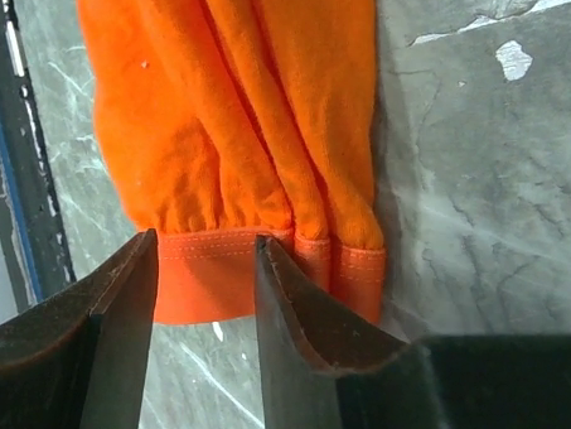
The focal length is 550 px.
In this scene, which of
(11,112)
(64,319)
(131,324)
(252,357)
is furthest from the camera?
(11,112)

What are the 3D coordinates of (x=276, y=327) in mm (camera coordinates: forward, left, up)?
(85, 2, -17)

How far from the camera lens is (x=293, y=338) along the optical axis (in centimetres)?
8.0

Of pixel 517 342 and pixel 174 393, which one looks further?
pixel 174 393

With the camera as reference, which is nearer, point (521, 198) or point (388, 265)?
point (521, 198)

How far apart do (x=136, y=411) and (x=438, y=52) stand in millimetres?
100

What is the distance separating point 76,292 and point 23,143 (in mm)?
257

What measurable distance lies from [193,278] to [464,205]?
0.074 metres

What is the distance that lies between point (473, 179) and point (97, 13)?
0.376 feet

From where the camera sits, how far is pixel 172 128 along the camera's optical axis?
0.145 meters

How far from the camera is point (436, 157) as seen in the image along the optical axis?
125 mm

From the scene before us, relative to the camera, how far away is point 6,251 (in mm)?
383

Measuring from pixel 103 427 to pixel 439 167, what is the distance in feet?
0.283

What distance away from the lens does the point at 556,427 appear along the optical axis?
0.033 metres

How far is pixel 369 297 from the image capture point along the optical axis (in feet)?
0.451

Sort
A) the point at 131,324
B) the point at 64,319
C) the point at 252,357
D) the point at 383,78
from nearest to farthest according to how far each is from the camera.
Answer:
the point at 64,319 < the point at 131,324 < the point at 383,78 < the point at 252,357

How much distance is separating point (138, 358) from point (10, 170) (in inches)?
10.95

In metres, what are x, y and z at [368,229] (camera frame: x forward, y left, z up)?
(0.132, -0.019, -0.003)

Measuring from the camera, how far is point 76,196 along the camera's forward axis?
27.7 centimetres

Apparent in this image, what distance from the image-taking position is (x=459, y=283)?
0.130m

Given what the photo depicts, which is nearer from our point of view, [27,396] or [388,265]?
[27,396]

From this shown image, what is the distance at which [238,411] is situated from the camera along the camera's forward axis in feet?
0.700

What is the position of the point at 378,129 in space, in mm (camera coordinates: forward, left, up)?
(134, -22, 21)
